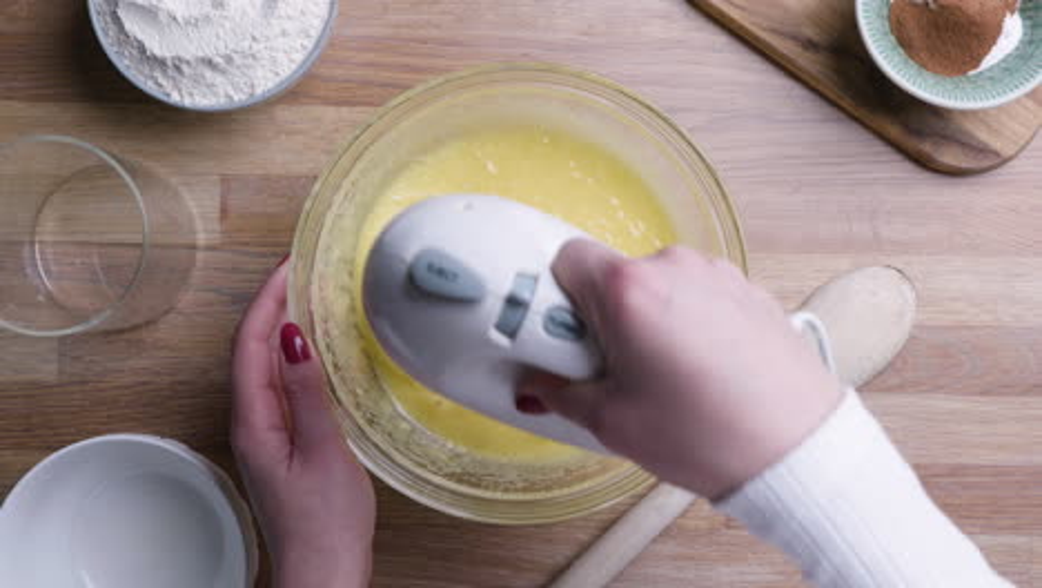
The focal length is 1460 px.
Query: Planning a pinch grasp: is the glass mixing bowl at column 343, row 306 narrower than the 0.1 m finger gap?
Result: nope
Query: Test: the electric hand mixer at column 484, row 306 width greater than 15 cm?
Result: nope
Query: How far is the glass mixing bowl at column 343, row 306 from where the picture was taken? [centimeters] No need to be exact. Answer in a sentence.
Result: From the lens, the glass mixing bowl at column 343, row 306 is about 72 cm away.
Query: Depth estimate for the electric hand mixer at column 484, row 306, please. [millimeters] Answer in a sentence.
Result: Seen from the camera, the electric hand mixer at column 484, row 306 lies at a depth of 598 mm.
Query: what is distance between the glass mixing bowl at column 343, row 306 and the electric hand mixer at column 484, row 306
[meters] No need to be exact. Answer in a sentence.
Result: The distance from the glass mixing bowl at column 343, row 306 to the electric hand mixer at column 484, row 306 is 0.14 m.
